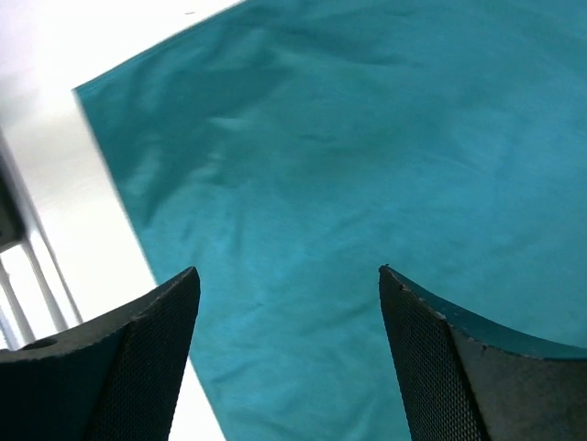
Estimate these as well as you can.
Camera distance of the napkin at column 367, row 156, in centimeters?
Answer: 26.1 centimetres
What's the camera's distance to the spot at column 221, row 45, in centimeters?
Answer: 26.8 centimetres
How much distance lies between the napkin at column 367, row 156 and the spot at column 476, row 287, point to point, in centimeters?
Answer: 12.2 centimetres
